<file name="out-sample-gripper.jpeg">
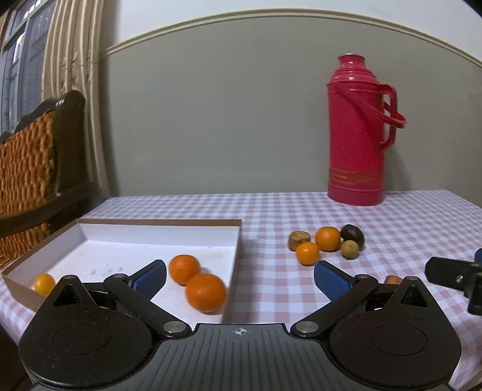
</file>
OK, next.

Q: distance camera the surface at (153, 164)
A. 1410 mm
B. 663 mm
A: B
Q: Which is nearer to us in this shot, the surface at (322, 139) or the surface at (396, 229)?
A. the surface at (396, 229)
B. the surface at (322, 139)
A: A
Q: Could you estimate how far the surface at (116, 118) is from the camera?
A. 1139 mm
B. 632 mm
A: B
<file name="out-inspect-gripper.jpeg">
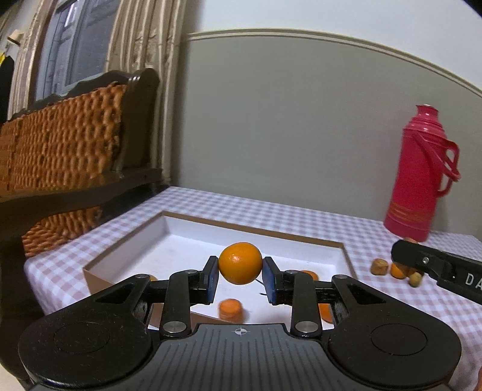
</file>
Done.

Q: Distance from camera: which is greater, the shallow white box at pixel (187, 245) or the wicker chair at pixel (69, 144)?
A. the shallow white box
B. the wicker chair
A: B
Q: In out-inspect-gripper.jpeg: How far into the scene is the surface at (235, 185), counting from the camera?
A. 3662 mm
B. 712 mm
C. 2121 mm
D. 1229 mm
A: B
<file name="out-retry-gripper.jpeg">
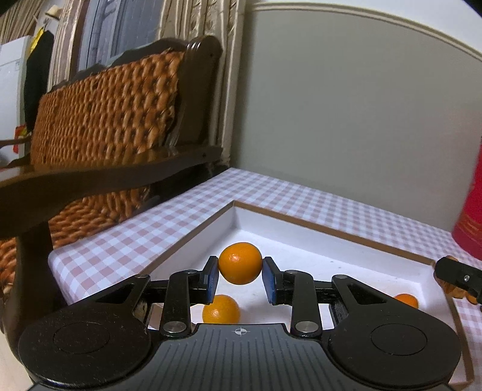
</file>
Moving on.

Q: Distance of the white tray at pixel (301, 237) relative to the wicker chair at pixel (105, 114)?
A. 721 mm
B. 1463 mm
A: A
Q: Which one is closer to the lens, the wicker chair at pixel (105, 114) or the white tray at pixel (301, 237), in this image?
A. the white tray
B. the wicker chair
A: A
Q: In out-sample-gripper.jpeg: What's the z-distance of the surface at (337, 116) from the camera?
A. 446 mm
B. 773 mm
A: A
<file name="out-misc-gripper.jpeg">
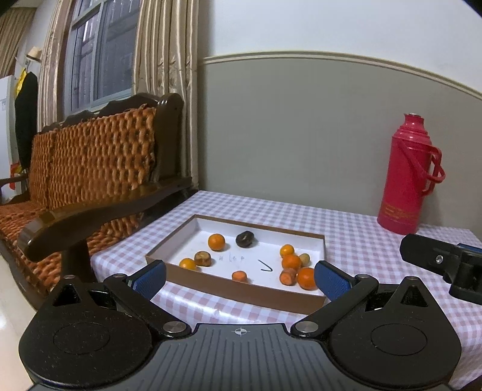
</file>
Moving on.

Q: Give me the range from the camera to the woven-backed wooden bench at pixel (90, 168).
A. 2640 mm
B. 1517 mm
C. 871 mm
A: C
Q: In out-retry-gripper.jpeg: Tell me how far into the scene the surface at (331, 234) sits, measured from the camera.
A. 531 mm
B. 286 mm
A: B
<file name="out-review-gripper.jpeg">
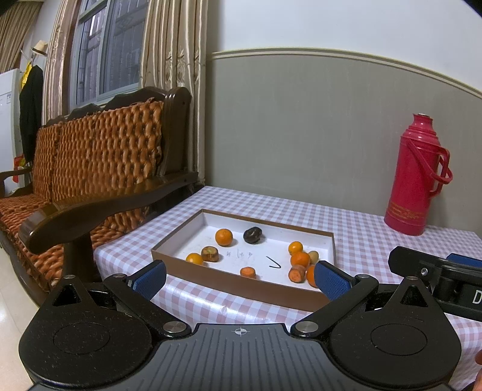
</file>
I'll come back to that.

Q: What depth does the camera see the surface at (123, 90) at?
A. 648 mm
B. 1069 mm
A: B
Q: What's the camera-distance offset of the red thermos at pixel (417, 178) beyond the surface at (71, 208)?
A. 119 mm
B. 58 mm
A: A
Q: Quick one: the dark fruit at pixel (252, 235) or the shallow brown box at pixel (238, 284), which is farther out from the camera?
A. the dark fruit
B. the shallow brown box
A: A
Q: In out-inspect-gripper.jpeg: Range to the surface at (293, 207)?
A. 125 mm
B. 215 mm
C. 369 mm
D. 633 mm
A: D
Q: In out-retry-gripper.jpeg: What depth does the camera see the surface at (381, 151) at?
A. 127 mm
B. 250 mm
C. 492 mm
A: C
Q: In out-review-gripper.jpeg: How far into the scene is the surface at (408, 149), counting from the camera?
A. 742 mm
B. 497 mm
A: B
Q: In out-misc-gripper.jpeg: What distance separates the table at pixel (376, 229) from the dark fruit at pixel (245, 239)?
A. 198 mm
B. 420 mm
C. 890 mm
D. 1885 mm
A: B
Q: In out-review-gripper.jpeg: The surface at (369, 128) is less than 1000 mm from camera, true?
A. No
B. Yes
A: B
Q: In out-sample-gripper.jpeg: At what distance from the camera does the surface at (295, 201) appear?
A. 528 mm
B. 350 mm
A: A
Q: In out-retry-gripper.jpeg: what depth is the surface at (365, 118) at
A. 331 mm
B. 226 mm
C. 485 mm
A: C
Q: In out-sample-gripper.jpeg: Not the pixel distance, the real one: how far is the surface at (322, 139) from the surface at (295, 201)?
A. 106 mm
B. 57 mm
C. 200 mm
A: C
